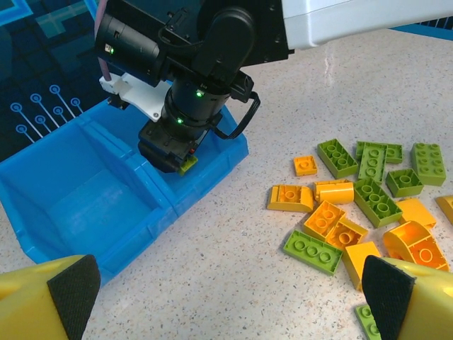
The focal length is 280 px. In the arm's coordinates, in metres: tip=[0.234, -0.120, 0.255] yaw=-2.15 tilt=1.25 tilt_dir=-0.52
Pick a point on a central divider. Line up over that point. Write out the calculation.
Central divider: at (145, 180)
Going straight down, the gripper lands: below the picture
Offset right in the picture ≈ -0.134 m
Offset up in the picture ≈ 0.191 m
Picture right, in the arm's axes = (cos(yaw), sin(yaw)) = (cos(-2.15), sin(-2.15)) = (-0.547, -0.837)
Picture up, in the arm's axes = (-sin(yaw), cos(yaw)) = (0.837, -0.547)
Move = offset right × picture right + offset up × picture up = -0.134 × (-0.547, -0.837) + 0.191 × (0.837, -0.547) = (0.233, 0.008) m
Goal = tip + move = (0.234, -0.120) + (0.233, 0.008) = (0.467, -0.112) m
Length of the move = √(0.233² + 0.008²) = 0.233 m
Lined up before moving (within 0.02 m)? 0.233 ≥ 0.02, so no
